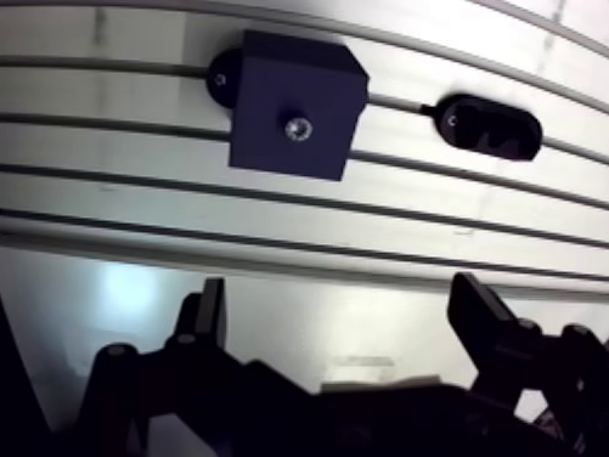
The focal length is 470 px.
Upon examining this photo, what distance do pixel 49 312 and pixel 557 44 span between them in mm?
551

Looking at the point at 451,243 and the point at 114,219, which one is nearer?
the point at 114,219

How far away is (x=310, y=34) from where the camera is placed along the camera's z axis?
1.022ft

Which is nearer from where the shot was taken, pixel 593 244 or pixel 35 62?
pixel 35 62

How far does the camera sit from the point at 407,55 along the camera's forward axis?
0.33 metres

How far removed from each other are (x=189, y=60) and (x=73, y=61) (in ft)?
0.30

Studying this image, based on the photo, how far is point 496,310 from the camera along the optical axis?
0.14 metres

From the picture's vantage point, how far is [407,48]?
32.6cm

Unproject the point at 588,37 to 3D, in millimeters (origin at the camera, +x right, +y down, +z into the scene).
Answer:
(246, -161, 319)

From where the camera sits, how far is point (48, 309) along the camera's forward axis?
1.422 feet

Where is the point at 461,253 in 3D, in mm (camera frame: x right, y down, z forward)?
(158, 25, 452)

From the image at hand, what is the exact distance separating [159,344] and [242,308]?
108mm

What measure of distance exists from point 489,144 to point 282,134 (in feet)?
0.56

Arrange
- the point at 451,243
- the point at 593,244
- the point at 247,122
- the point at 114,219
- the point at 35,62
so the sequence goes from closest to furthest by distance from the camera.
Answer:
the point at 247,122, the point at 35,62, the point at 114,219, the point at 451,243, the point at 593,244

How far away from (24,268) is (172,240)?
0.16 meters

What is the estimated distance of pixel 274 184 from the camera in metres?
0.39

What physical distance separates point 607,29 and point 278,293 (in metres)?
0.40

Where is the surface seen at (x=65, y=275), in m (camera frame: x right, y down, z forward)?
(-0.230, 0.045, 0.407)

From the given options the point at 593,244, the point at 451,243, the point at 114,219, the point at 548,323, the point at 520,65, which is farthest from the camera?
the point at 548,323

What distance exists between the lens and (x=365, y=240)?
1.411 ft

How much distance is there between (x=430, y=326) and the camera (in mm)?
501

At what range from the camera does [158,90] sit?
324mm

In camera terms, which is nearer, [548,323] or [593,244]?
[593,244]
